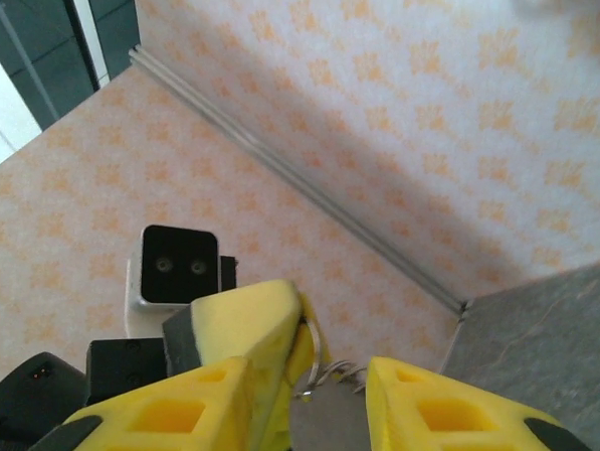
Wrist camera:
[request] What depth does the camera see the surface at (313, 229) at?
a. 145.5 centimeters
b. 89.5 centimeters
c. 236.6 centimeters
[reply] b
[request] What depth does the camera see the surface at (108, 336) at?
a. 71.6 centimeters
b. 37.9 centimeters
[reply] a
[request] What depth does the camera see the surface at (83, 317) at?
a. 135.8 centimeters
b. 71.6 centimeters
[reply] b
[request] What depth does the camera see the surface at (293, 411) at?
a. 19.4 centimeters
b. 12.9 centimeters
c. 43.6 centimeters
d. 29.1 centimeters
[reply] b
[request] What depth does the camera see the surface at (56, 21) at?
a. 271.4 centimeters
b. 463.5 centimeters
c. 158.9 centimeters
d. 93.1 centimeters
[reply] a
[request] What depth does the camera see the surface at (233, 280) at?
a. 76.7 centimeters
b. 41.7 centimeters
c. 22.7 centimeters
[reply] c
